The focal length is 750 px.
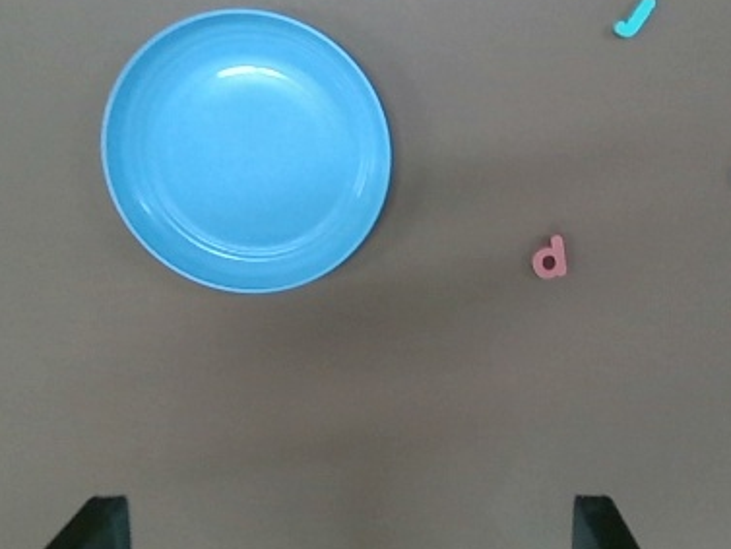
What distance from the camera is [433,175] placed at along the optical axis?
542 mm

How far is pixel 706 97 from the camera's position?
20.43 inches

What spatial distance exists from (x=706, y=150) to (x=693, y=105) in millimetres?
35

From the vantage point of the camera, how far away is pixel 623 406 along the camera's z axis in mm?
600

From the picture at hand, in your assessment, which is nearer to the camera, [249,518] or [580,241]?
[580,241]

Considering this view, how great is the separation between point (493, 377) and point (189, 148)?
288 mm

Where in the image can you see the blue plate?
(245, 152)

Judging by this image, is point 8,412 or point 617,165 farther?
point 8,412

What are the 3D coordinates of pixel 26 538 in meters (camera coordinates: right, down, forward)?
(-0.281, 0.218, 0.649)

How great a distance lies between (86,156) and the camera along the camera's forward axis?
1.781 feet

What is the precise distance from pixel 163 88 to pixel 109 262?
0.140m

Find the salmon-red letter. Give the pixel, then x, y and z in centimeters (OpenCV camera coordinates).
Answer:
[551,258], at (14.0, -1.2, 55.9)

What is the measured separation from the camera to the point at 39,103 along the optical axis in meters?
0.531

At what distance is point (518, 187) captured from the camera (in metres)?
0.543

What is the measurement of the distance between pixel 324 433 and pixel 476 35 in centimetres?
32.8

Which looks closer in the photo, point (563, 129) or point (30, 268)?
point (563, 129)

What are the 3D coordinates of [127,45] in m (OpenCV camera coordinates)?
(-0.164, -0.158, 0.517)

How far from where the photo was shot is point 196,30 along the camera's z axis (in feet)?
1.639

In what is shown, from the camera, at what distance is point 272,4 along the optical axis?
50.6 centimetres
